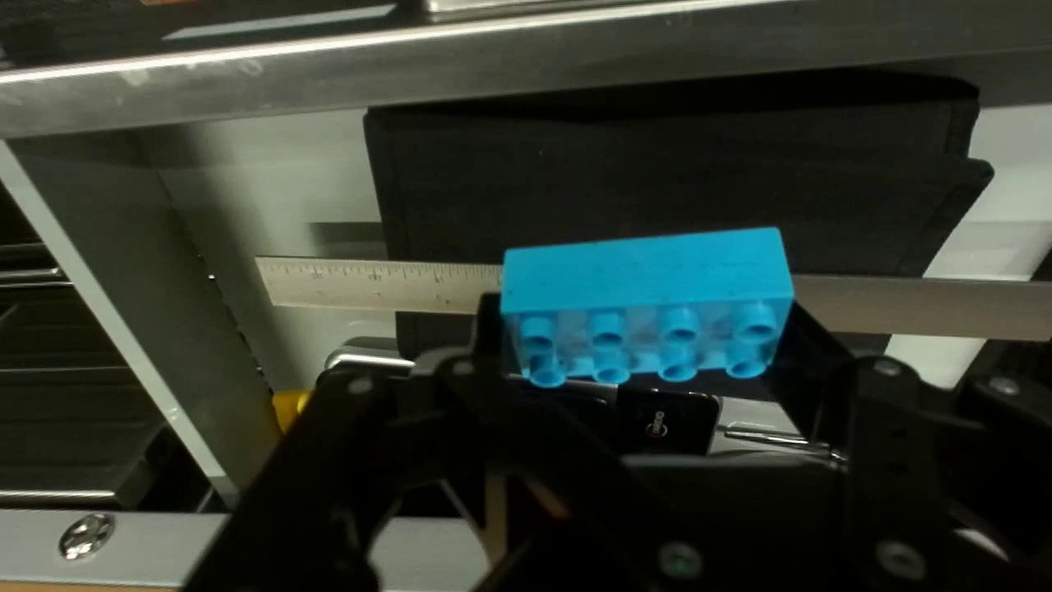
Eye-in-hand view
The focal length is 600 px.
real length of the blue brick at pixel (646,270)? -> 0.066 meters, roughly.
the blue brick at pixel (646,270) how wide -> I'd say 0.035 meters.
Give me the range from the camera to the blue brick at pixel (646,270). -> Somewhere near 0.143 meters.
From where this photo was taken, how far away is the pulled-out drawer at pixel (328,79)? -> Around 0.179 meters.
